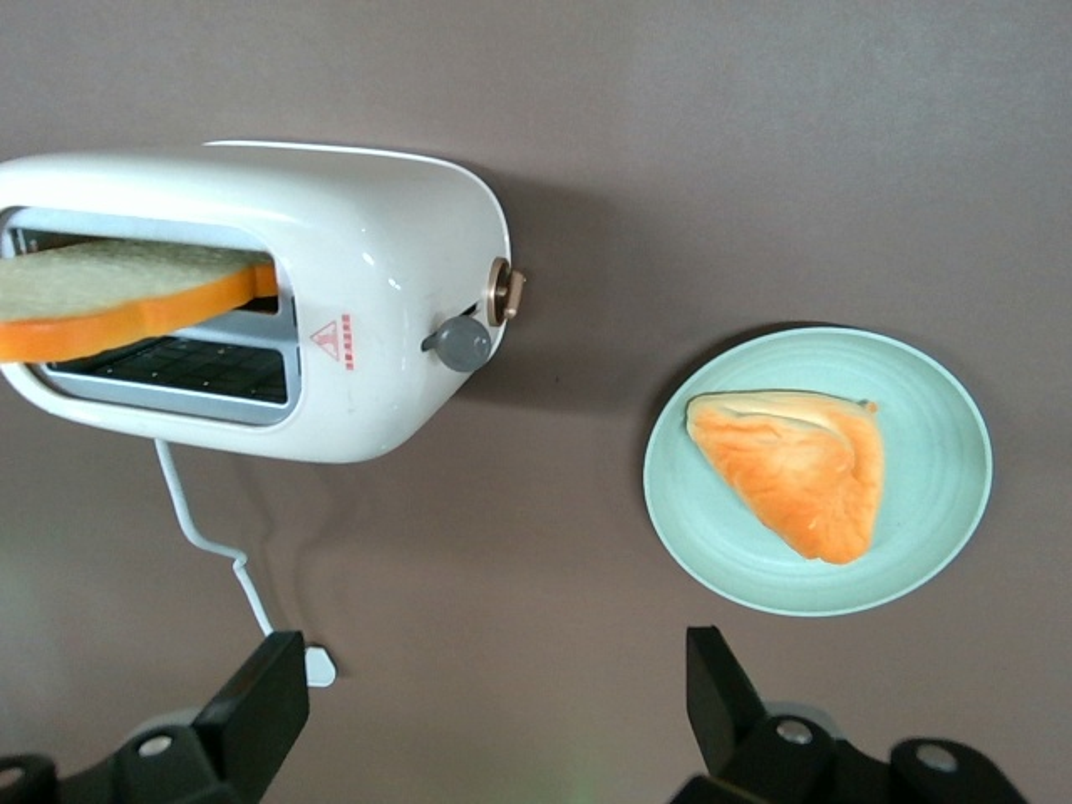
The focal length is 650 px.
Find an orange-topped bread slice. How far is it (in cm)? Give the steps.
Position in the image: (798, 453)
Edges: (722, 477), (883, 477)
Apparent size = 883 - 722 = 161 px
True size: about 9.5 cm
Depth = focal length * true size / apparent size = 650 * 9.5 / 161 = 38.4 cm
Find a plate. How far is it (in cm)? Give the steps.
Position in the image: (940, 459)
Edges: (644, 471), (992, 471)
Apparent size = 992 - 644 = 348 px
True size: about 20.4 cm
Depth = focal length * true size / apparent size = 650 * 20.4 / 348 = 38.1 cm
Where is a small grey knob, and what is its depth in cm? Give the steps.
Position in the image: (459, 342)
Edges: (440, 324), (481, 366)
Apparent size = sqrt((481 - 440)^2 + (366 - 324)^2) = 59 px
True size: about 2.4 cm
Depth = focal length * true size / apparent size = 650 * 2.4 / 59 = 26.4 cm
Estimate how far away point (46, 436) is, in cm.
54.1
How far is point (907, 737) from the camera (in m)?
0.478
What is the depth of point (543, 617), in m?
0.506
